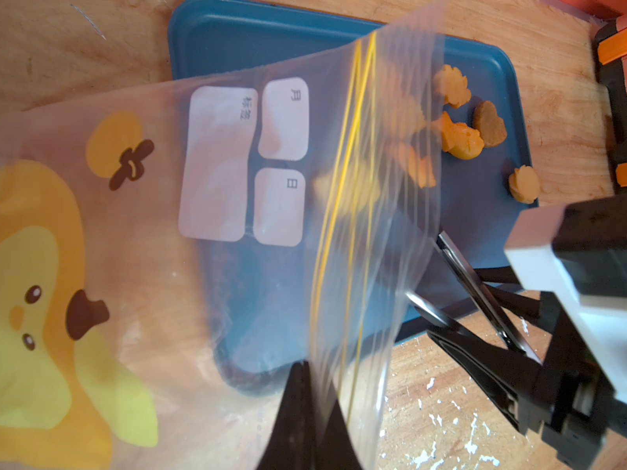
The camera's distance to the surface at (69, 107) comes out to one hundred fifty-eight millimetres.
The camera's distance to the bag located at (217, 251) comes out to one hundred eighty-two millimetres.
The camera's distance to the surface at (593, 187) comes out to four hundred four millimetres.
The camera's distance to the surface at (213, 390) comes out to one hundred eighty-one millimetres.
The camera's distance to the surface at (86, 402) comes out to one hundred fifty-five millimetres.
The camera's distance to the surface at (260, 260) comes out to one hundred eighty-seven millimetres.
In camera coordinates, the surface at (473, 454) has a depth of two hundred seventy-one millimetres.
